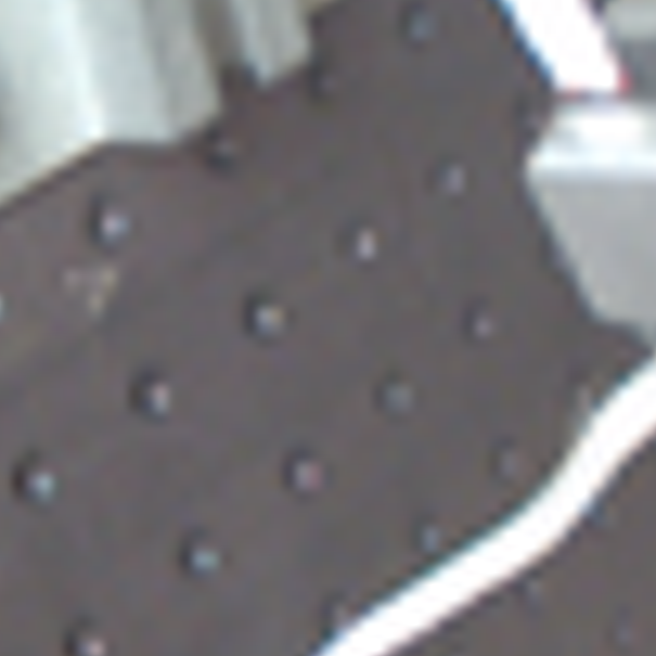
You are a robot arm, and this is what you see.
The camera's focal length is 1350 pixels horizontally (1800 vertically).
the surface at x=366, y=353 observed depth: 26.6cm.
camera range to the surface at x=328, y=289: 25.9cm.
sensor-to-surface at x=6, y=135 distance: 21.4cm.
Distance (the surface at x=366, y=353, the surface at x=508, y=598): 6.1cm.
the surface at x=508, y=598 z distance from camera: 29.8cm.
line length the surface at x=598, y=353 to the surface at x=6, y=135: 15.1cm.
the surface at x=315, y=173 depth: 25.5cm.
